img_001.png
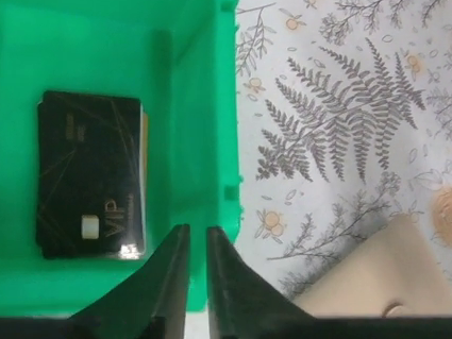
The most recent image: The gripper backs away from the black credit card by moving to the right.
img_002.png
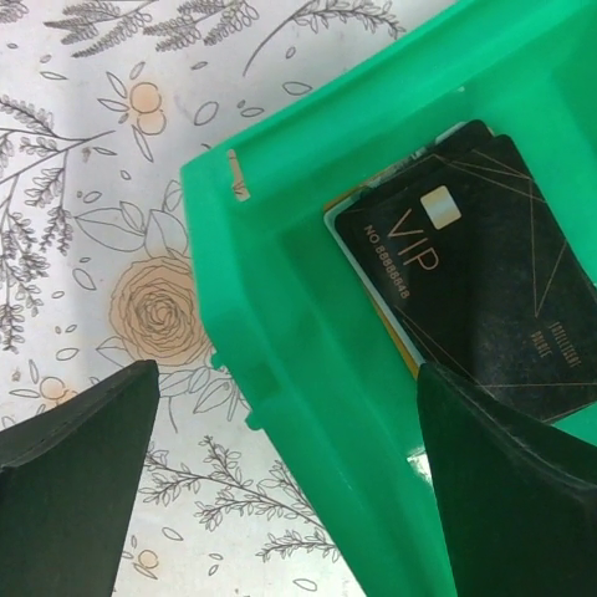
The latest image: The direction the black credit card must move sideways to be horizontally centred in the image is left.
